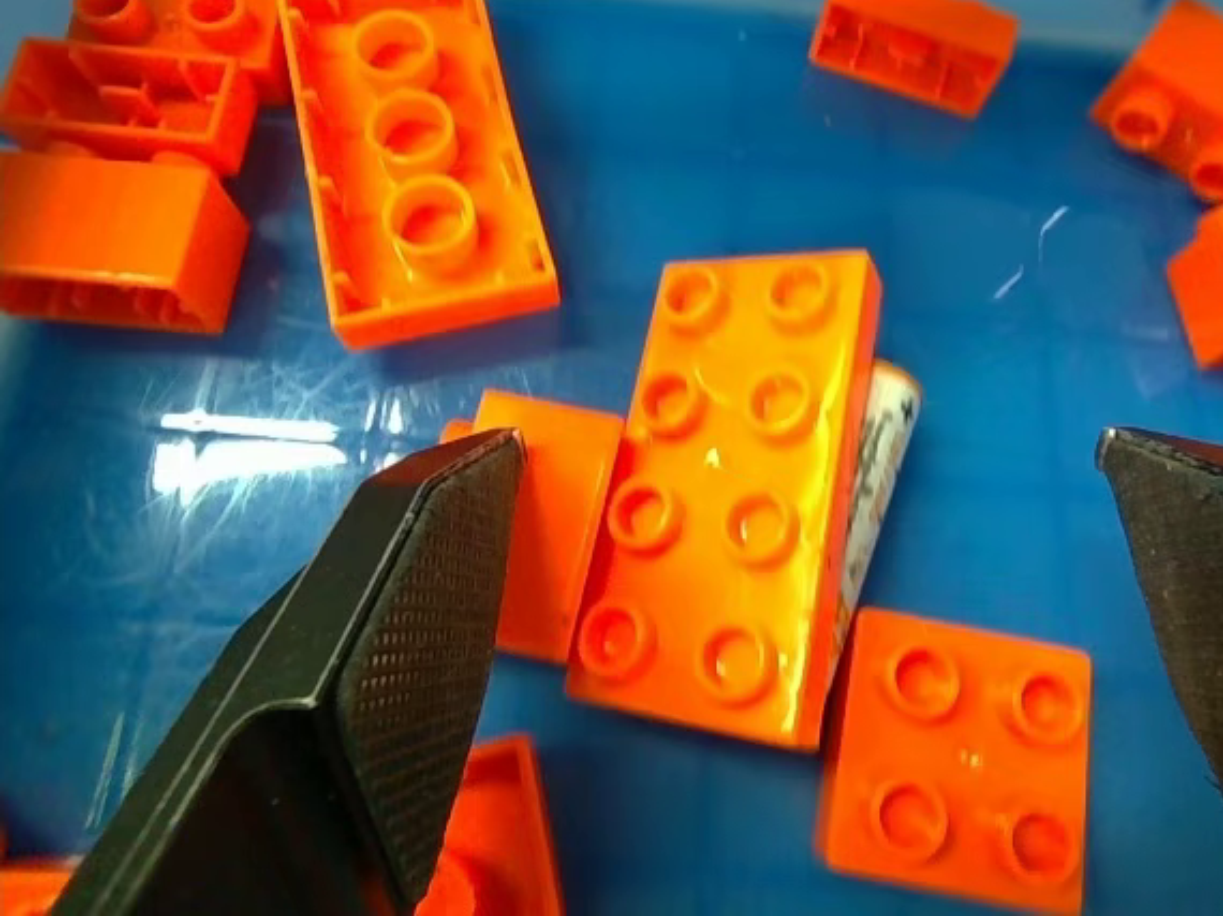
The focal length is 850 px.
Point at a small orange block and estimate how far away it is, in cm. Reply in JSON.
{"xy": [955, 764], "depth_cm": 9.9}
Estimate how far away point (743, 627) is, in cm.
9.5
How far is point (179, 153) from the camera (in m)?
0.118
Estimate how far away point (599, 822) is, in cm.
10.3
